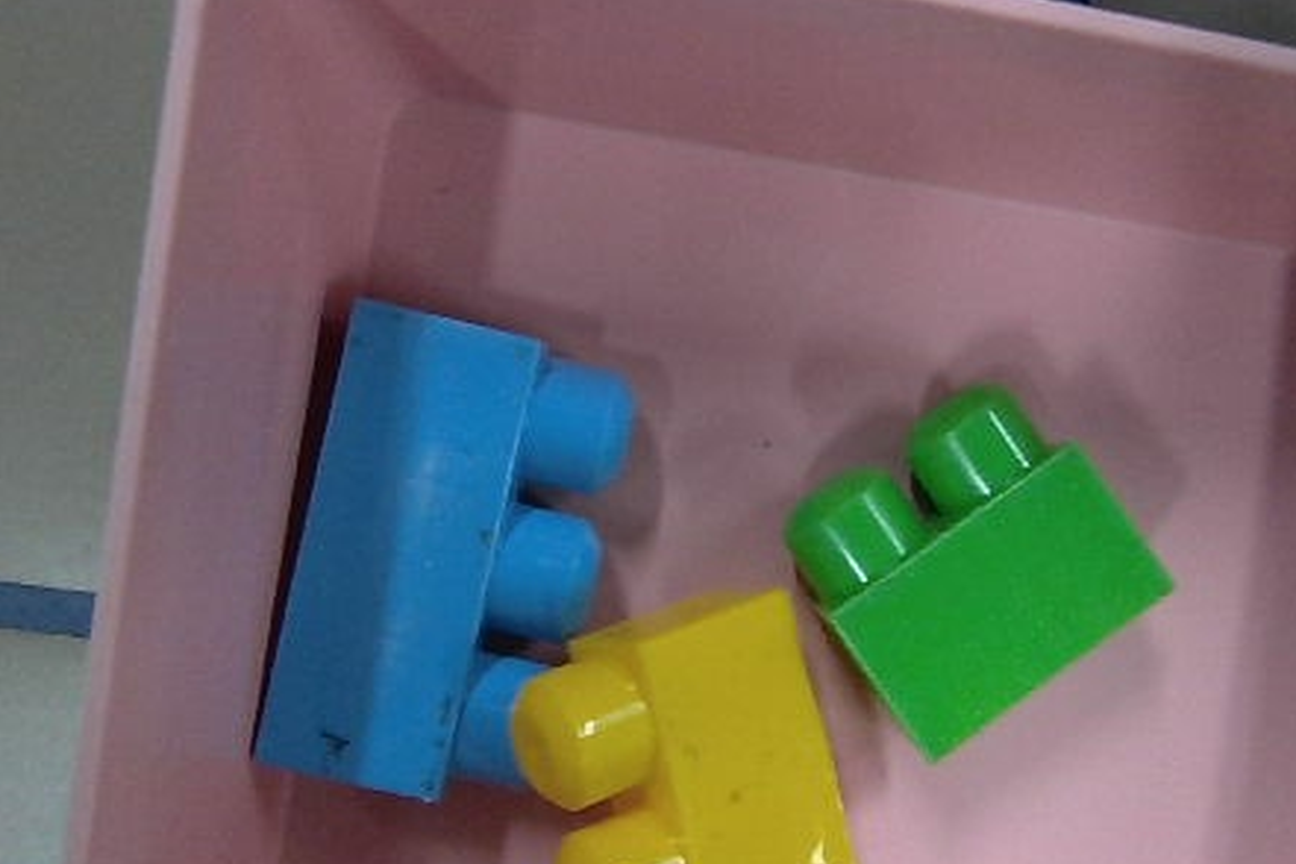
### Putting the light-blue block near (427,556) and the yellow block near (680,712) in a lunchbox without changing their sideways order in the image, on which side does the yellow block near (680,712) end up: left or right?
right

### A person stands in front of the camera, facing it. Which of their hands, left or right, is nearer to the light-blue block near (427,556)?
right

